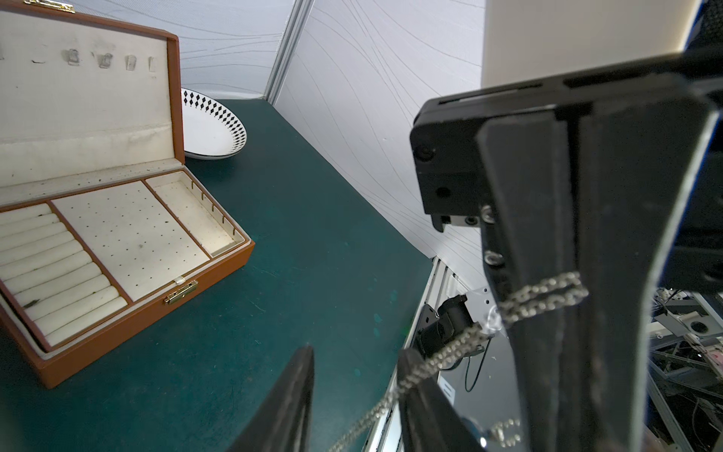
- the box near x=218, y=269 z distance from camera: 35.7 cm
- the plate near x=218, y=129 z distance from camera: 58.0 cm
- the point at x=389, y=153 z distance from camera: 72.9 cm
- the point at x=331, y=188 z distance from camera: 70.3 cm
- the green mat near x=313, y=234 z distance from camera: 55.6 cm
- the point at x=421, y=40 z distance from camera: 60.9 cm
